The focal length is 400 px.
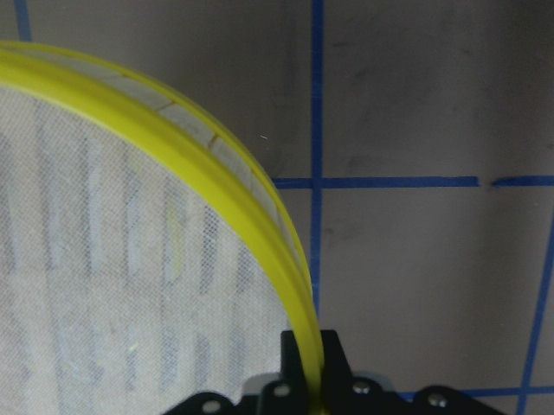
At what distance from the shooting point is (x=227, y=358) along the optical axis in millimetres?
158

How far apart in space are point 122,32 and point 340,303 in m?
0.32

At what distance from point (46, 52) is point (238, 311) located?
0.10 meters

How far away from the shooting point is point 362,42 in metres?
0.34

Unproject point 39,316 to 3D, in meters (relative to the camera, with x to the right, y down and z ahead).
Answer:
(-0.093, 0.043, 0.152)

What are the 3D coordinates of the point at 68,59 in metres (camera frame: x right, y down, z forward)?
(-0.057, -0.039, 0.107)

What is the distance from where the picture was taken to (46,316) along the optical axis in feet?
0.50

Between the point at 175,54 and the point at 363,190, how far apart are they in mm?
204

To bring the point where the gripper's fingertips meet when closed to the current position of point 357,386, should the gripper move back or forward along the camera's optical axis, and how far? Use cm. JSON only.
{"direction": "back", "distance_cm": 4.6}

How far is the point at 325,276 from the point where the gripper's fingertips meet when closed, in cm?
23.9

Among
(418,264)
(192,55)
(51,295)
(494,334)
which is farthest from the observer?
(494,334)

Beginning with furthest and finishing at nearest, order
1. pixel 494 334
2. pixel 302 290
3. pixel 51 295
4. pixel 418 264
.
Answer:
pixel 494 334 > pixel 418 264 > pixel 51 295 > pixel 302 290

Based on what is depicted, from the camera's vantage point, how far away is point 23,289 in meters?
0.15

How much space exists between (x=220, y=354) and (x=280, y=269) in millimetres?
67

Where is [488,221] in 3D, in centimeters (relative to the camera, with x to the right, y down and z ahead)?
(20.1, 1.6, 38.8)

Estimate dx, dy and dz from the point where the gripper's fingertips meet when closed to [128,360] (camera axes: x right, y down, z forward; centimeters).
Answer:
(-7.2, 0.3, 0.0)

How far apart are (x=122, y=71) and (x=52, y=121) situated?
2.6 centimetres

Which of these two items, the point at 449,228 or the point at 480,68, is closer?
the point at 480,68

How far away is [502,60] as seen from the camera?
0.35 metres

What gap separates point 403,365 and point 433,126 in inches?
9.92

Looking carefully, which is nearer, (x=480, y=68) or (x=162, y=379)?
(x=162, y=379)

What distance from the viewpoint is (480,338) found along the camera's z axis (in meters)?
0.42

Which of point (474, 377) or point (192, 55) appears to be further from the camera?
point (474, 377)

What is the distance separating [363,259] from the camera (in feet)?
1.29

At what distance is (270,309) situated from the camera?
0.481 ft

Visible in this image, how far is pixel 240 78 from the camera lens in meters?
0.34

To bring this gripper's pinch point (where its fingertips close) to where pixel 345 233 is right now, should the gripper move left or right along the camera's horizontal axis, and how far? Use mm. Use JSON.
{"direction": "right", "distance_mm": 50}
